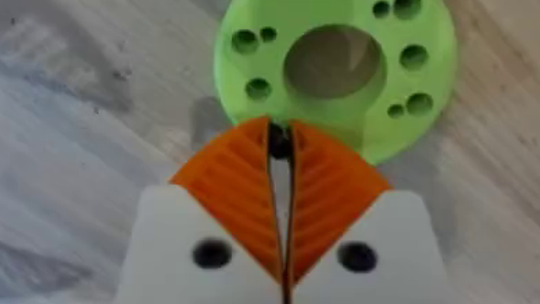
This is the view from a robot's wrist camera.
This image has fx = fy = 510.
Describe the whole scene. A light green disc with a large central hole and several smaller holes lies on a greyish, wood-like surface. Two orange ridged gripper fingers on white mounts reach up from the bottom, with their tips at the disc's lower edge. A small dark item sits between the fingertips.
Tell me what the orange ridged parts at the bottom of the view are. They are the fingers of the gripper.
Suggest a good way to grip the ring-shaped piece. Pinch it by its rim.
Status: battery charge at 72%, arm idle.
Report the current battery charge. 72%
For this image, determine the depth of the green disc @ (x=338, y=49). 19.8 cm.
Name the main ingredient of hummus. Chickpeas
